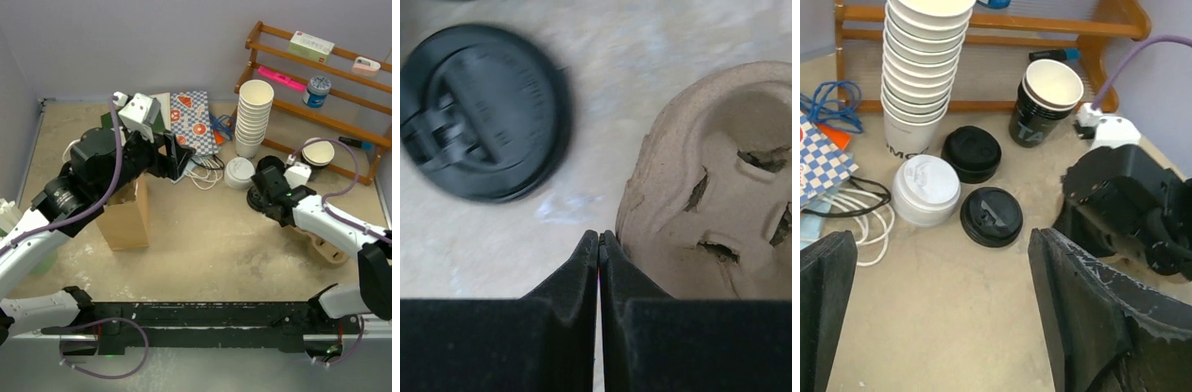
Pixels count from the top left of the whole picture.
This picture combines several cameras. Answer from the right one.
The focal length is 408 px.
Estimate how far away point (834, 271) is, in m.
0.126
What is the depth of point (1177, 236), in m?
0.301
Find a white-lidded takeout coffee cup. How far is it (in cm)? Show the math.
Location: (926, 189)
Edge pixels: (909, 223), (942, 159)
Apparent size = √((942 - 909)² + (223 - 159)²) = 72 px
Real size ≈ 9.8 cm
Distance = focal length × real size / apparent size = 408 × 9.8 / 72 = 55.5 cm
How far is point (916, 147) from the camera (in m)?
0.569
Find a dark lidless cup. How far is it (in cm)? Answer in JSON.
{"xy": [1046, 100], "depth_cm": 56.8}
